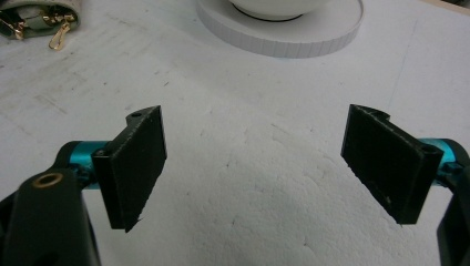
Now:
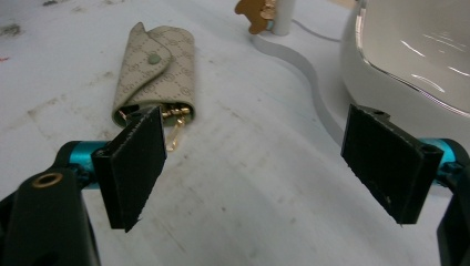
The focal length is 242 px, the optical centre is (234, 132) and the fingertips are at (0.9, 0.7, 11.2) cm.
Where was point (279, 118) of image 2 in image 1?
[164, 21]
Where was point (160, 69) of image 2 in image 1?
out of view
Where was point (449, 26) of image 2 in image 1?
out of view
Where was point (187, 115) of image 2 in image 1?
[73, 22]
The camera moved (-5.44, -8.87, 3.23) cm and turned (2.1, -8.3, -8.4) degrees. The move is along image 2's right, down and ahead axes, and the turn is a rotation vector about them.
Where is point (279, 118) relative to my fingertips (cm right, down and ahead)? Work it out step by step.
Match in image 1: (164, 21)
Lens distortion: small
With the camera's turn undone = (164, 21) rotated by (-2.1, 8.3, 8.4) degrees = (217, 28)
Disparity in y = 28 - 118 = -90 px
Pixels from centre = 28 - 132 = -104 px
Depth = (focal length × move down - pixels from centre × move ahead) / disparity = (242 × (-8.87) - (-104) × 3.23) / (-90) = (-2146.54 - (-335.92)) / (-90) = -1810.62 / (-90) = 20.1 cm
Right of the camera = (x - centre x) × depth / focal length = (279 - 234) × 20.1 / 242 = 3.7 cm
Down from the camera = (y - centre y) × depth / focal length = (118 - 132) × 20.1 / 242 = -1.2 cm
Offset = (right, down, depth) - fingertips = (3.7, -1.2, 20.1) - (0.9, 0.7, 11.2) = (2.8, -1.9, 8.9) cm
Between the fingers? no
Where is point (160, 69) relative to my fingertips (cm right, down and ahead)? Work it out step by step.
Match in image 1: out of view, so can't triangulate
Depth ≈ 18.3 cm
Right of the camera = (x - centre x) × depth / focal length = (160 - 234) × 18.3 / 242 = -5.6 cm
Down from the camera = (y - centre y) × depth / focal length = (69 - 132) × 18.3 / 242 = -4.8 cm
Offset = (right, down, depth) - fingertips = (-5.6, -4.8, 18.3) - (0.9, 0.7, 11.2) = (-6.5, -5.5, 7.1) cm
Between the fingers? no
